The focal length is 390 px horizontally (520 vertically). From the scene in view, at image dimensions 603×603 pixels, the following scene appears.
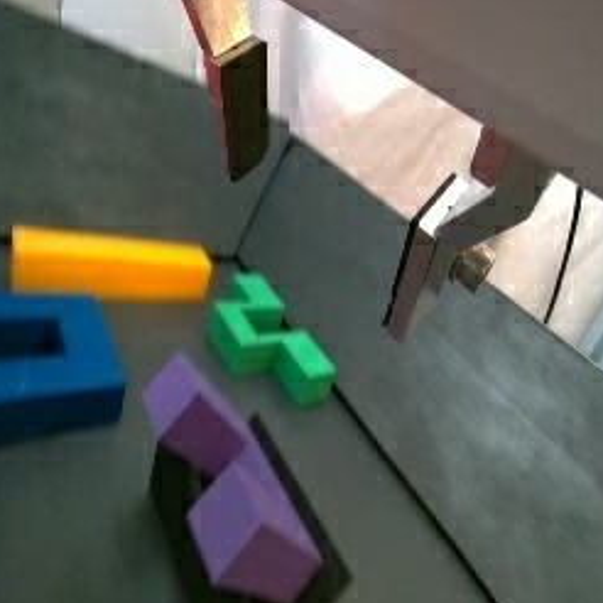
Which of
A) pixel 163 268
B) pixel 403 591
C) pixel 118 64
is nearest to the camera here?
pixel 403 591

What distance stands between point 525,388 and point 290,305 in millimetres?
285

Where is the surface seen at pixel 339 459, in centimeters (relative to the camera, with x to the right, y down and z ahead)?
(3.7, 11.7, 37.7)

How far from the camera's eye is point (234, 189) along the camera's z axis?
1.975 feet

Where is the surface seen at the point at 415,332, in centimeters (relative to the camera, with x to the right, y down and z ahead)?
(13.4, 2.7, 45.4)

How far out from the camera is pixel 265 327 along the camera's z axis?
481 millimetres

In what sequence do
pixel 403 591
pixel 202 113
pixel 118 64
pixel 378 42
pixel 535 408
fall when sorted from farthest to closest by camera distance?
pixel 202 113 → pixel 118 64 → pixel 535 408 → pixel 403 591 → pixel 378 42

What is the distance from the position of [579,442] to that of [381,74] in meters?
0.486

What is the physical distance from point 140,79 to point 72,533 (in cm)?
44.4

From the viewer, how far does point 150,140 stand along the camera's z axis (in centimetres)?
51.4

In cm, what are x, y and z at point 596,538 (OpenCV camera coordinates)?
(24.7, 14.8, 32.3)

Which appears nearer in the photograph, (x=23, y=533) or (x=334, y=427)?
(x=23, y=533)

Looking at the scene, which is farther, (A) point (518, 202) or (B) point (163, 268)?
(B) point (163, 268)

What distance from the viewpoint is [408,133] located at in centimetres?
61.0

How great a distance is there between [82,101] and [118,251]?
169 mm

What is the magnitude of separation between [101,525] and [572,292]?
526 millimetres

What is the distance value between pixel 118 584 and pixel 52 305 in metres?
0.185

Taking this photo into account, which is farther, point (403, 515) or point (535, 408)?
point (535, 408)

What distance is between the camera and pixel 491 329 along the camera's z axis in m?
0.429

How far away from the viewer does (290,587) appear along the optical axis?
227 millimetres

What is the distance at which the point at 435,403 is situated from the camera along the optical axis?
0.410 meters

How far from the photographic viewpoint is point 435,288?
10.6 cm

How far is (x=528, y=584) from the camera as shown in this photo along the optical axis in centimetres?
32.1
